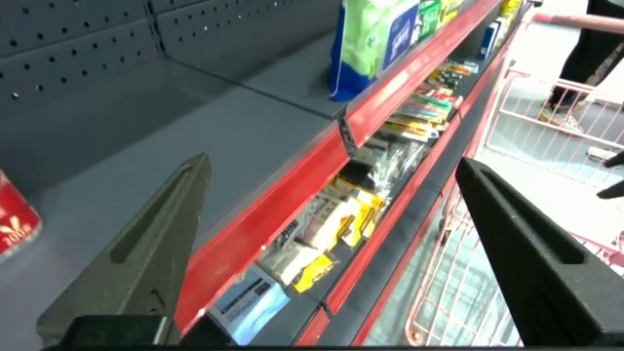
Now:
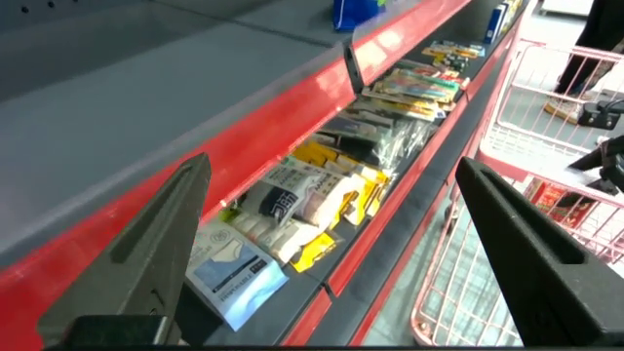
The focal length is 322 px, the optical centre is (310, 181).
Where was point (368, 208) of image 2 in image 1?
[363, 230]
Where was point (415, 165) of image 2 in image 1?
[410, 184]
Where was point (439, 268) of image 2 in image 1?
[433, 279]
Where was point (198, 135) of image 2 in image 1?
[221, 219]
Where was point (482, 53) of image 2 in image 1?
[475, 69]
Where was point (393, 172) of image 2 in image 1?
[387, 195]
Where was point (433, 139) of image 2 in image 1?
[426, 160]
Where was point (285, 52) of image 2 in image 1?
[288, 125]
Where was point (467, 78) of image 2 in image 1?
[460, 97]
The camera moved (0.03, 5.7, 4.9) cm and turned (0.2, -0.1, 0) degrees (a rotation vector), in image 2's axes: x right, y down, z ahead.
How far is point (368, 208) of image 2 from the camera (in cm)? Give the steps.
Match in image 1: (363, 230)
Lens distortion: small
With the camera's turn undone = (363, 230) rotated by (-0.2, 0.1, 0) degrees = (364, 231)
Disparity in y = 231 − 208 = 23 px
Pixels from centre = 231 − 181 = 50 px
Depth = (focal length × move down − pixels from centre × move ahead) / disparity = (322 × 5.7 − 50 × 4.9) / 23 = (1835.4 − 245) / 23 = 1590.4 / 23 = 69.1 cm
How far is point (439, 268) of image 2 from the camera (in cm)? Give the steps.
Match in image 1: (433, 279)
Lens distortion: small
With the camera's turn undone = (433, 279) rotated by (-0.2, 0.1, 0) degrees = (434, 280)
Disparity in y = 280 − 268 = 12 px
Pixels from centre = 280 − 181 = 99 px
Depth = (focal length × move down − pixels from centre × move ahead) / disparity = (322 × 5.7 − 99 × 4.9) / 12 = (1835.4 − 485.1) / 12 = 1350.3 / 12 = 112.5 cm
